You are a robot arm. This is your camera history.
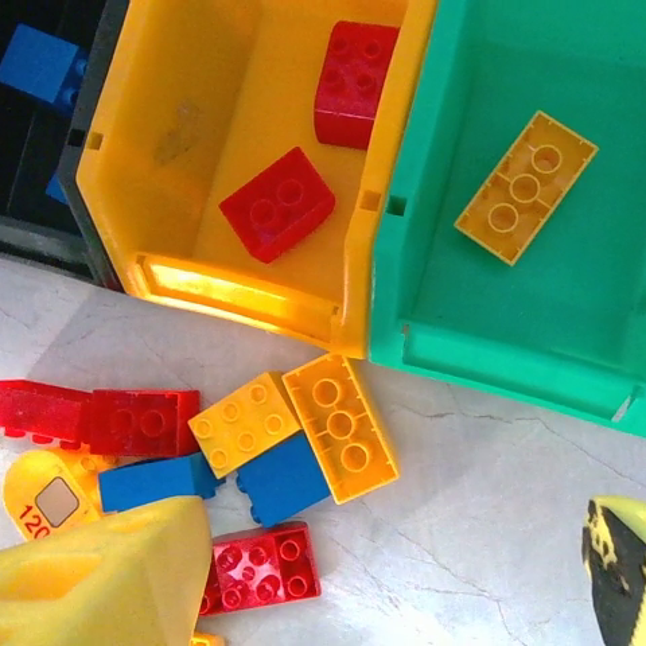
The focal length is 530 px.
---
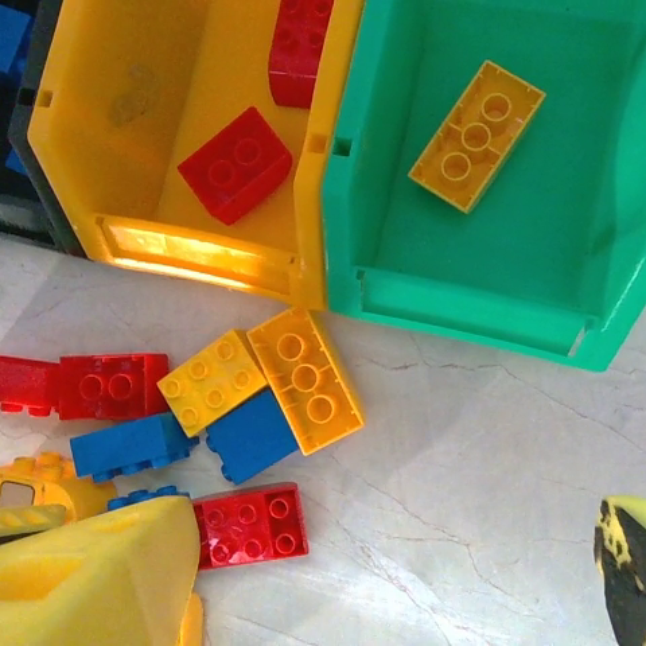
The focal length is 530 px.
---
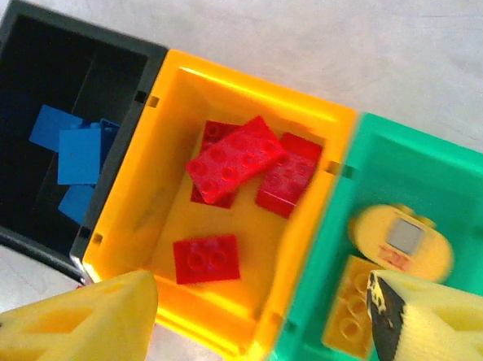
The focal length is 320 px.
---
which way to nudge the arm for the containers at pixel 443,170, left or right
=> Right.
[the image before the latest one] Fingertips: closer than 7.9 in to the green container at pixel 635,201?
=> Yes.
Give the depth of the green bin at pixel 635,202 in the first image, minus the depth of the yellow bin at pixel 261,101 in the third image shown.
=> 2.1 in.
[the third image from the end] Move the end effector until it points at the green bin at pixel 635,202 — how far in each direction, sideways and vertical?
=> 4.5 in to the right / 0.6 in up.
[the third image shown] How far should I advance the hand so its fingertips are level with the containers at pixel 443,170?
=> 3.9 in.
